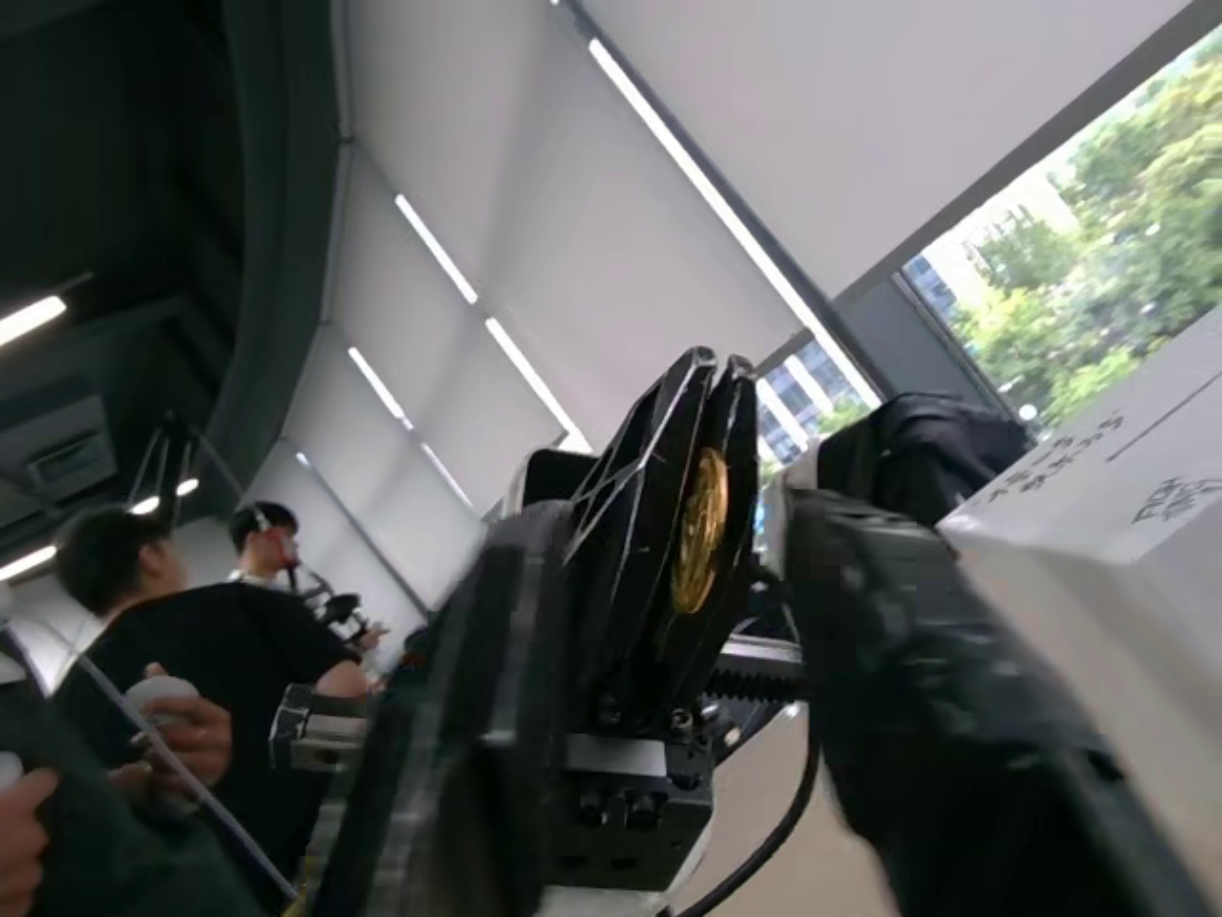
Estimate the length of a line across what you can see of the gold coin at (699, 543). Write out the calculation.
Actual size ≈ 2.5 cm
Endpoints: (684, 615), (720, 452)
Size in pixels = sqrt((720 - 684)^2 + (615 - 452)^2) = 167 px
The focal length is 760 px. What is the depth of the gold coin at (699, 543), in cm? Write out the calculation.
Distance = focal length * actual size / size in pixels = 760 * 2.5 / 167 = 11.4 cm
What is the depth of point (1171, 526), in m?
0.194
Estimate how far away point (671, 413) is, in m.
0.109
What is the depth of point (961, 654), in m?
0.065
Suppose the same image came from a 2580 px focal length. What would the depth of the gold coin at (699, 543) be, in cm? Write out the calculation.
Distance = focal length * actual size / size in pixels = 2580 * 2.5 / 167 = 38.6 cm
